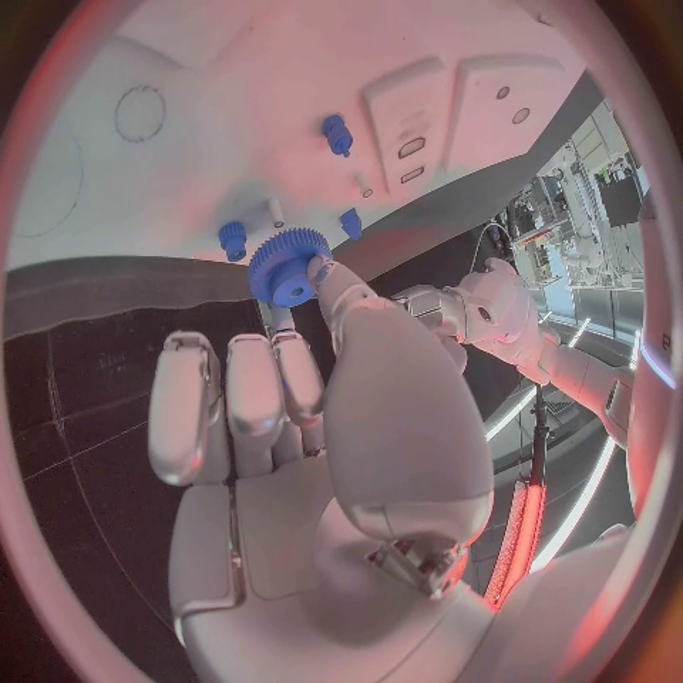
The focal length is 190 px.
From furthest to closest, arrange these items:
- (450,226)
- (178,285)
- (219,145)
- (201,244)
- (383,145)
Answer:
(450,226)
(178,285)
(201,244)
(383,145)
(219,145)

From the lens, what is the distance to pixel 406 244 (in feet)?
1.34

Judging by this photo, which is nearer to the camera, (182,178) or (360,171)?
(182,178)

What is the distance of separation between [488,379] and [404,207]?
134.6 centimetres

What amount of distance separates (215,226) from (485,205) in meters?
0.50

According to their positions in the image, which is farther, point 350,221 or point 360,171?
point 350,221

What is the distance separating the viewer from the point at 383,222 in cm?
26.0

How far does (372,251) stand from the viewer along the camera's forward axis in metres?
0.37

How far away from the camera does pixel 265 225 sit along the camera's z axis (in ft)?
0.52

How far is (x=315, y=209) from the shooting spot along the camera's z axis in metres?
0.17

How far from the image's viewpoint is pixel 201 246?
0.14m

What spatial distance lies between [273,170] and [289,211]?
0.05 m

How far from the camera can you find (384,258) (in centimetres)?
45.6

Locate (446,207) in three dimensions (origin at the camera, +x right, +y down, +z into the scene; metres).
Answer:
(0.193, -0.187, 0.270)

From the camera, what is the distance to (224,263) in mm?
183

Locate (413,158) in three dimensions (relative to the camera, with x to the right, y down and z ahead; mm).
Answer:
(67, -125, 128)

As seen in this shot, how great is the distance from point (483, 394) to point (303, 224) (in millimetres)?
1478

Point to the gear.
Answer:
(288,266)
